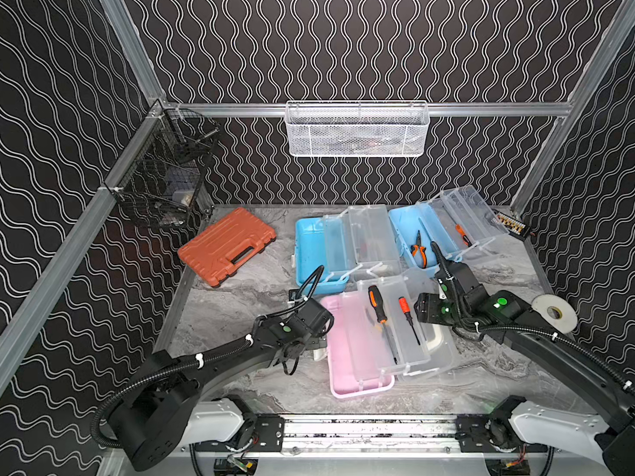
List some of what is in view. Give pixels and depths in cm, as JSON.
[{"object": "black wire basket", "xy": [166, 171], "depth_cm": 96.8}, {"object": "red plastic tool case", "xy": [216, 253], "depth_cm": 102.8}, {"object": "screwdriver bit holder box", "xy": [516, 227], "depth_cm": 113.6}, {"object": "orange screwdriver in tray", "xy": [458, 228], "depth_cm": 103.5}, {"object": "white wire mesh basket", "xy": [343, 125], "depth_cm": 60.8}]
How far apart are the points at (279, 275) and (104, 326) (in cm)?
46.0
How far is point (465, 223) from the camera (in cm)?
103.2
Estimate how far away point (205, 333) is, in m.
0.920
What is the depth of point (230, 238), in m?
1.061
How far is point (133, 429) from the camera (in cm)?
42.5
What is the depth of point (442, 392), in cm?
82.3
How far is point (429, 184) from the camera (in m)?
1.193
